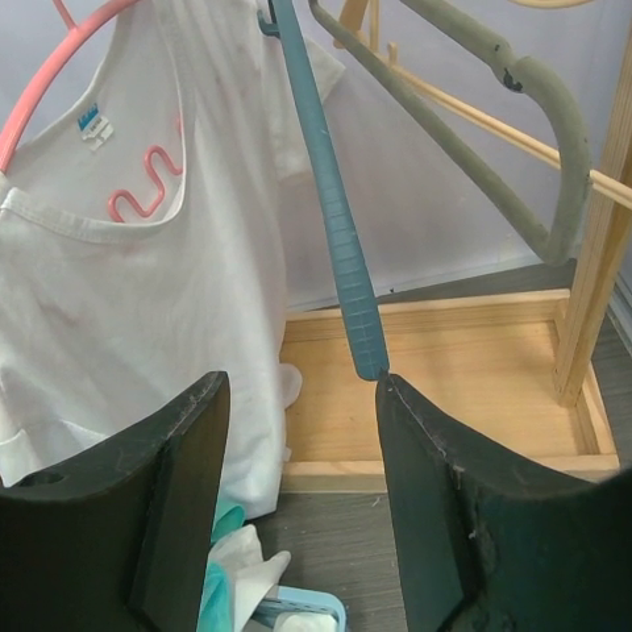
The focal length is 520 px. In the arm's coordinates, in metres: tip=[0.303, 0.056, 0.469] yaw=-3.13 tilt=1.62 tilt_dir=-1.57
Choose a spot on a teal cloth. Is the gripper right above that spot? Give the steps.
Teal cloth: pixel (229, 516)
Where the gripper would land: below the image
Error right in the image ≈ -0.183 m
Error up in the image ≈ 0.126 m
Image right, in the arm's axes = (cos(yaw), sin(yaw)) = (cos(-3.13), sin(-3.13)) = (-1.000, -0.012)
Image up, in the arm's axes = (-sin(yaw), cos(yaw)) = (0.012, -1.000)
Move = error right × image right + error up × image up = -0.183 × (-1.000, -0.012) + 0.126 × (0.012, -1.000) = (0.185, -0.124) m
New position = tip + move = (0.303, 0.056) + (0.185, -0.124) = (0.488, -0.068) m
Distance to move = √(0.185² + (-0.124)²) = 0.223 m
Lined up (within 0.02 m)? 0.223 ≥ 0.02, so no
